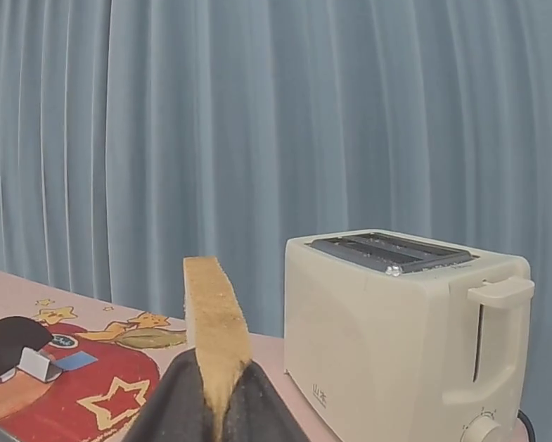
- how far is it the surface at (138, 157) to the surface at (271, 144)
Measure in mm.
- Estimated: 505 mm.
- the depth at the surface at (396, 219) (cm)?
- I'd say 93.7 cm.
